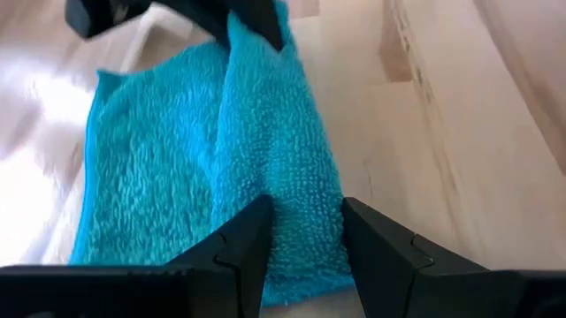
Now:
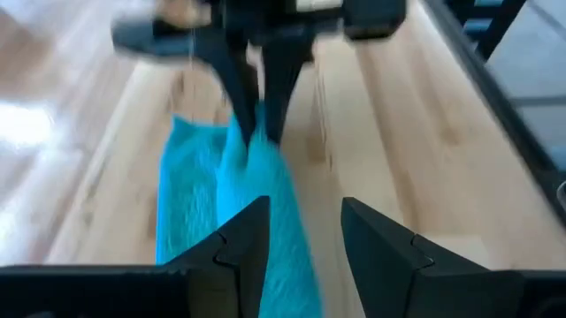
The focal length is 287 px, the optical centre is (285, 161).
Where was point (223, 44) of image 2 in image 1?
moved
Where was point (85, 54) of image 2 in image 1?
out of view
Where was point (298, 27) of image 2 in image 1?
moved
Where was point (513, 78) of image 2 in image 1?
out of view
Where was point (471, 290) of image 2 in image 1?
on the gripper
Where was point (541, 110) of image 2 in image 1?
out of view
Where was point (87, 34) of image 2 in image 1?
out of view
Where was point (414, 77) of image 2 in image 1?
out of view
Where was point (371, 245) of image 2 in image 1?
on the gripper
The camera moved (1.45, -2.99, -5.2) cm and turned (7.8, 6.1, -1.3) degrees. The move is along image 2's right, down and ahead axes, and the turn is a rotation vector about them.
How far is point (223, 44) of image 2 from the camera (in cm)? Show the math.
Match in image 1: it moved, so can't triangulate
Depth ≈ 17.1 cm
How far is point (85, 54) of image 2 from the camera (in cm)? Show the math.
Match in image 1: out of view, so can't triangulate
Depth ≈ 29.3 cm
